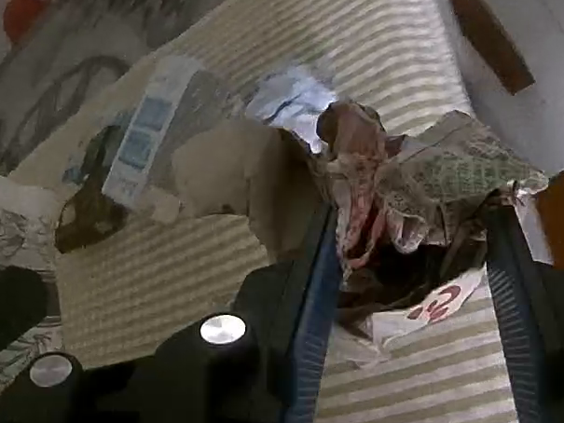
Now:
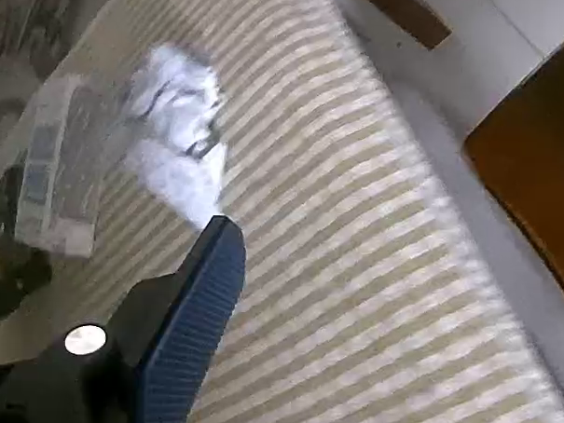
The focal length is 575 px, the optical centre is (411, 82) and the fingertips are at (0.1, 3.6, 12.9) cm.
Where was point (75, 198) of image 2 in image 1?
[171, 171]
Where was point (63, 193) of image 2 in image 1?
[161, 164]
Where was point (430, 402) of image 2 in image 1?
[464, 421]
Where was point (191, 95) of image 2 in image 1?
[314, 114]
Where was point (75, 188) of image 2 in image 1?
[173, 162]
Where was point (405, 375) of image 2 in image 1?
[448, 393]
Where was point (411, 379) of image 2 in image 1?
[453, 398]
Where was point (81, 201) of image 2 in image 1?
[176, 175]
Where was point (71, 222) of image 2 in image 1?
[163, 192]
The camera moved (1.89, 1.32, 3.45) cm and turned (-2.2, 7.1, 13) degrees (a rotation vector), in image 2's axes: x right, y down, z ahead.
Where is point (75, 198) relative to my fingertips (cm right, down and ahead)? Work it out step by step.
In image 1: (171, 171)
Lens distortion: too large to triangulate
Estimated depth ≈ 29.8 cm
Right of the camera ≈ -20.2 cm
Down from the camera ≈ 7.0 cm
From the fingertips = (right, down, depth) - fingertips = (-20.2, 7.0, 29.8) - (0.1, 3.6, 12.9) = (-20.3, 3.4, 16.9) cm
Between the fingers? no
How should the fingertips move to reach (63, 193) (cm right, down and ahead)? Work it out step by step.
In image 1: (161, 164)
Lens distortion: too large to triangulate
Estimated depth ≈ 29.2 cm
Right of the camera ≈ -20.7 cm
Down from the camera ≈ 6.6 cm
From the fingertips = (right, down, depth) - fingertips = (-20.7, 6.6, 29.2) - (0.1, 3.6, 12.9) = (-20.8, 3.0, 16.3) cm
Between the fingers? no
